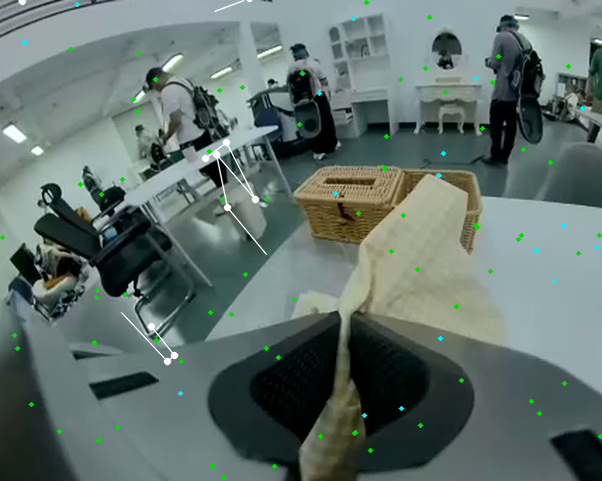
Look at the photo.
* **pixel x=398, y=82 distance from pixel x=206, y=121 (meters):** 2.81
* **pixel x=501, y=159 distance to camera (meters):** 1.48
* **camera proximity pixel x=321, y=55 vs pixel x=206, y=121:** pixel x=206, y=121
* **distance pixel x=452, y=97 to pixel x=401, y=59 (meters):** 1.00
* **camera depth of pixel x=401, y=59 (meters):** 2.23
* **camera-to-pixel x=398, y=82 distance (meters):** 2.48
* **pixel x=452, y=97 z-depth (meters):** 2.01
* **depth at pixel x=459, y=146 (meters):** 2.02
